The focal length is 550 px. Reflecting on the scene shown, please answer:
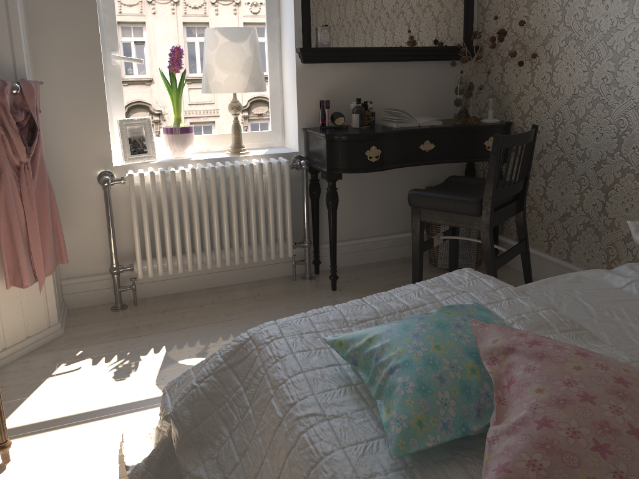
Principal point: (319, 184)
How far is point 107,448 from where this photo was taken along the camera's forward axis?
1691 mm

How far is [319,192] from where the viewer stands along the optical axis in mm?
3000

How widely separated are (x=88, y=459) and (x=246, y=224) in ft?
4.41

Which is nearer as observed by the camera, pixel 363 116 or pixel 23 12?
pixel 23 12

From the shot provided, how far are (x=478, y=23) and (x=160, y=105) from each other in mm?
1875

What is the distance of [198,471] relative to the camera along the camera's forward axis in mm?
1192

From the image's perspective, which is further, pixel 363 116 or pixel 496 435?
pixel 363 116

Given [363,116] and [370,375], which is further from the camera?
[363,116]

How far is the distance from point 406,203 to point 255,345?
209 centimetres

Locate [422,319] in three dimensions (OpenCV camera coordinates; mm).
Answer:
(202, 264, 1078)

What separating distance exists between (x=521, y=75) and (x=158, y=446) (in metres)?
2.48

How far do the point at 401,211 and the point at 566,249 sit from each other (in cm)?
94

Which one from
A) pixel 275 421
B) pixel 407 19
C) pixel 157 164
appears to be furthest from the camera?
pixel 407 19

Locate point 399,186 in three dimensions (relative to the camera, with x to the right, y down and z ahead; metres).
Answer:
(0.47, 0.01, 3.25)

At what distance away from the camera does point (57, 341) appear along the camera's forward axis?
2.39m

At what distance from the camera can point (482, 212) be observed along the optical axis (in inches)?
89.5

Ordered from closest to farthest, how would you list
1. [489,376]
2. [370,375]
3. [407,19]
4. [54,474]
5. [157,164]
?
1. [489,376]
2. [370,375]
3. [54,474]
4. [157,164]
5. [407,19]

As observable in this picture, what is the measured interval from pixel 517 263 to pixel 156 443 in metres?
2.21

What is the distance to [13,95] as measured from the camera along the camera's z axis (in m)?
2.18

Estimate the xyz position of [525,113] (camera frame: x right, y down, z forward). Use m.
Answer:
(1.10, -0.38, 2.92)

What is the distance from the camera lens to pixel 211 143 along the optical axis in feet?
10.1

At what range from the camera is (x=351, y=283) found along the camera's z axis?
2955 mm

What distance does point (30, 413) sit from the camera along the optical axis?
1.88m
